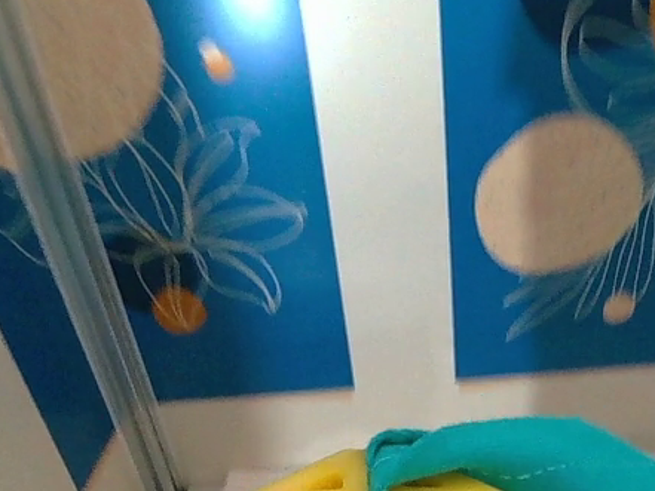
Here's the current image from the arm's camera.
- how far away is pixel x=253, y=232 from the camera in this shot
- 626 millimetres.
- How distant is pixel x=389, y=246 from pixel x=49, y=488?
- 408 millimetres or so.
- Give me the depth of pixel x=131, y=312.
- The camera is 679 millimetres from pixel x=131, y=312.
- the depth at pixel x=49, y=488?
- Maybe 562 millimetres.
